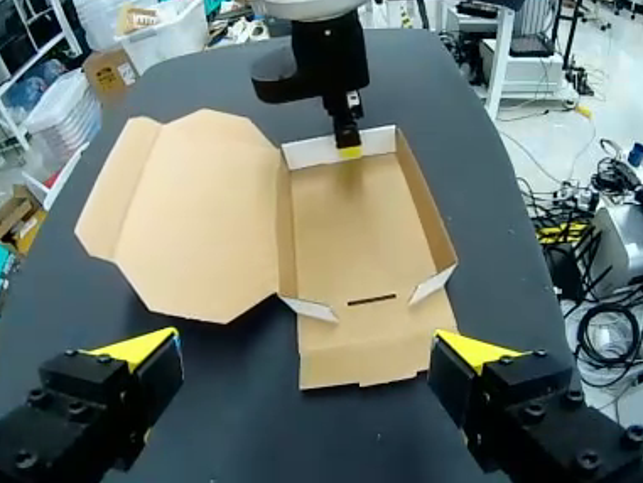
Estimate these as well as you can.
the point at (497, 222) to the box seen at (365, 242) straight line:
14.5 cm.
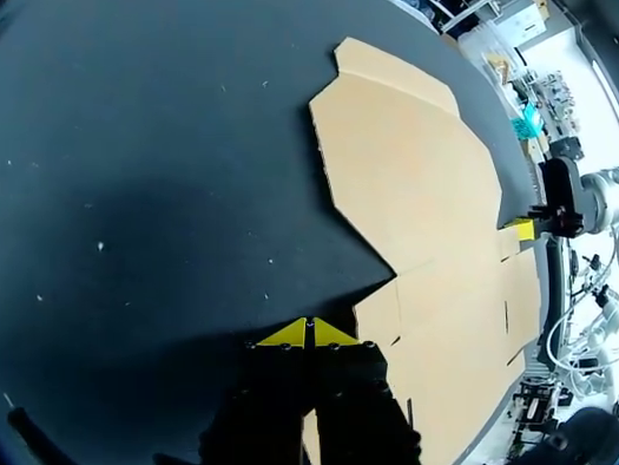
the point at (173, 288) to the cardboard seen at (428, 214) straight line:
15.6 cm.
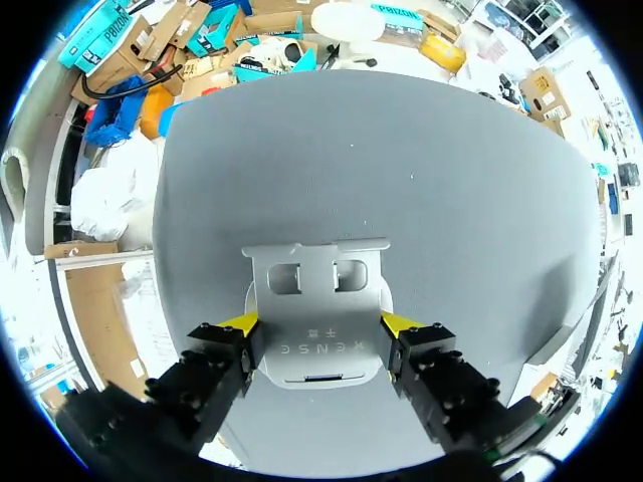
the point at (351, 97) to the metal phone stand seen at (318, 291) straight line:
19.2 cm.
